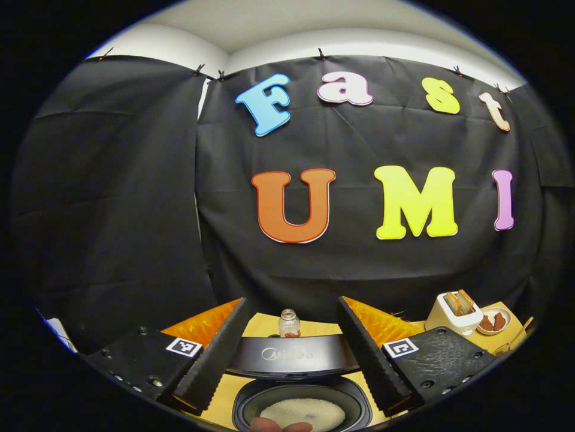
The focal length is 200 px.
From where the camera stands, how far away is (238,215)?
0.743 metres

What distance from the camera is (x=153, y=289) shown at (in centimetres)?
55.4

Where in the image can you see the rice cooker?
(301, 384)

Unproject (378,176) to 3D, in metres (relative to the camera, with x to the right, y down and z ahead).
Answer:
(0.314, -0.157, 0.598)

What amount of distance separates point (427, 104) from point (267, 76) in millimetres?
728

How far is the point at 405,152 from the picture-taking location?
55.7 centimetres

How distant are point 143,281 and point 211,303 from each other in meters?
0.370

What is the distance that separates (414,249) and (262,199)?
59.7cm

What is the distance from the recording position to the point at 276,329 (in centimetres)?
53.5

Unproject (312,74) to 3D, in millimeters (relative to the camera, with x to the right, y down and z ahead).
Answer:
(100, -718, 620)

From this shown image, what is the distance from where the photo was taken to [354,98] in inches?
22.87

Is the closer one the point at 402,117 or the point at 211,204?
the point at 402,117

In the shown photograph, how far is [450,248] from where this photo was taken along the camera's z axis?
50.4cm

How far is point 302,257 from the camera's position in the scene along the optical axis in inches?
26.47

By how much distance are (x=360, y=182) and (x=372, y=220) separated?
155 millimetres

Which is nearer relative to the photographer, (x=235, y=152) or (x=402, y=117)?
(x=402, y=117)

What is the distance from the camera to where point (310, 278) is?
2.109ft
